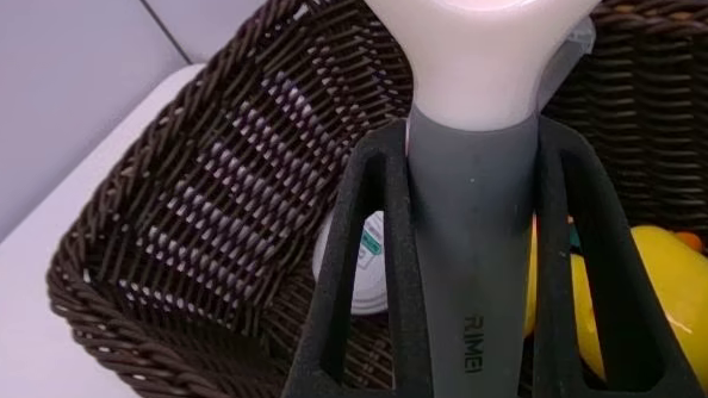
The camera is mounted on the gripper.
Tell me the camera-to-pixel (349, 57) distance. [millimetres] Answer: 381
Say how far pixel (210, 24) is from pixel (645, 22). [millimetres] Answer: 356
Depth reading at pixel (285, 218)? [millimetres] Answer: 386
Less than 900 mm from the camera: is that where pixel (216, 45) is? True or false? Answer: True.
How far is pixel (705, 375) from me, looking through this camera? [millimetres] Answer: 235
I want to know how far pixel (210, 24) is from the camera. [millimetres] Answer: 539
